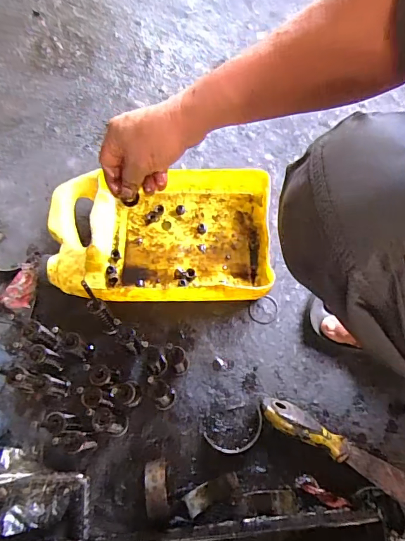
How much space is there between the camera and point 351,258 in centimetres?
19.8

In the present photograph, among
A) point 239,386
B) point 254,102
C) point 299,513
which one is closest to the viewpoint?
point 254,102

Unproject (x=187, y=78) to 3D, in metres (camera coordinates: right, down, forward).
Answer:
(-0.024, -0.327, 0.709)

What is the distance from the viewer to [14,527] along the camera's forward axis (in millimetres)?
428

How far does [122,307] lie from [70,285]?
0.071 metres

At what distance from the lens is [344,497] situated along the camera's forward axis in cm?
45.7

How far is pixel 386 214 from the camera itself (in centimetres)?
19.3

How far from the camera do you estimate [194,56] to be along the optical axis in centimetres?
72.4

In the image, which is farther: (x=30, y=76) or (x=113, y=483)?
(x=30, y=76)

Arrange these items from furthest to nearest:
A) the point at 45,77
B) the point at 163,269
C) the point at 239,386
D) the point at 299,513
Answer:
the point at 45,77, the point at 163,269, the point at 239,386, the point at 299,513

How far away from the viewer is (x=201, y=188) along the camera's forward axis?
601 millimetres

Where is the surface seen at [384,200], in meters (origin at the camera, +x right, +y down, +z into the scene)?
(0.087, -0.033, 0.195)

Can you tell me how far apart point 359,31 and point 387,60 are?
31 mm

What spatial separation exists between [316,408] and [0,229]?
493mm

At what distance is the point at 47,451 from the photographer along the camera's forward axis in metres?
0.482

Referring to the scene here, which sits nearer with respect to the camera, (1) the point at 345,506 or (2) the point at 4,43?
(1) the point at 345,506

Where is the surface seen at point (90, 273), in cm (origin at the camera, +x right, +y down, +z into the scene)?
(-15.1, 0.5, 56.3)

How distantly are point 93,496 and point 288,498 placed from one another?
0.219 metres

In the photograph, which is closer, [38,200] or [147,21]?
[38,200]

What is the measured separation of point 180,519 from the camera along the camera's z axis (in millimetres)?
456

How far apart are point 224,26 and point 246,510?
0.764 m

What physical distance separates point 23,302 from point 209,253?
0.255 m

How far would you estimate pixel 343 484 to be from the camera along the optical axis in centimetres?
46.1
